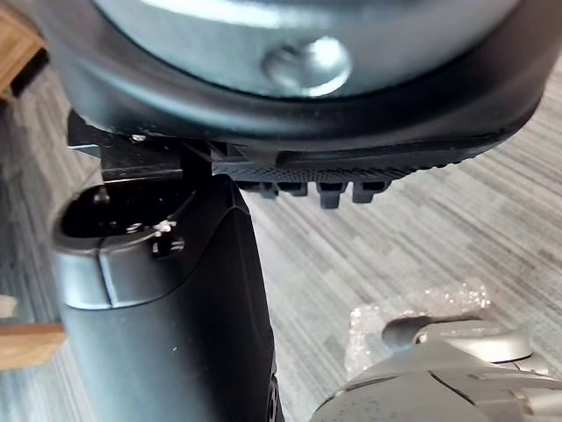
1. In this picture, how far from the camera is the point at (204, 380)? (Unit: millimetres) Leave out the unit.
56
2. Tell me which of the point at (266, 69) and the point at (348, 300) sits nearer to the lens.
point at (266, 69)
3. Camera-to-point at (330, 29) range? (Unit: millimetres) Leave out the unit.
42
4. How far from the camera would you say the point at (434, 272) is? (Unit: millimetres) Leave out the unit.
560
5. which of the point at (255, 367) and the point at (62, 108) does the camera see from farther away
point at (62, 108)
